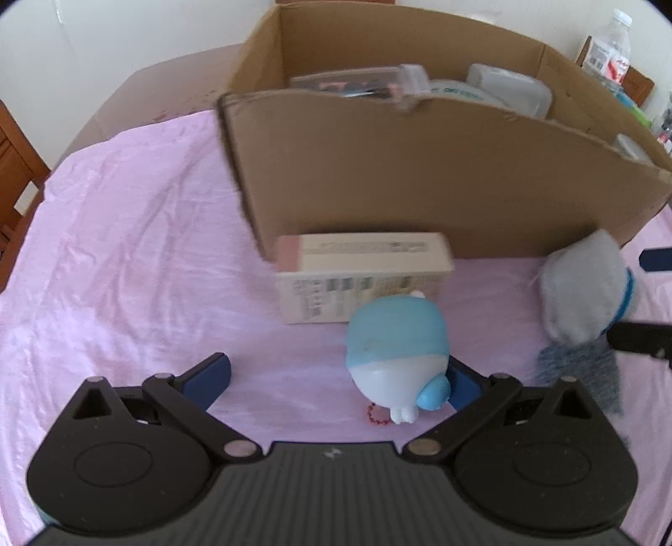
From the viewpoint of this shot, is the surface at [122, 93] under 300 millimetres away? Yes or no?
No.

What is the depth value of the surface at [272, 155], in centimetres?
It's roughly 11.0 centimetres from the lens.

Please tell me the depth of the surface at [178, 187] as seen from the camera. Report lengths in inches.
Estimated at 8.4 inches.

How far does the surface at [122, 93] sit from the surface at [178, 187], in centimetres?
About 36.4 centimetres, straight-line.

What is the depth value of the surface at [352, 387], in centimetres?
About 14.5 centimetres.

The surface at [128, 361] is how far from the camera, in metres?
It's roughly 0.144 metres from the lens.

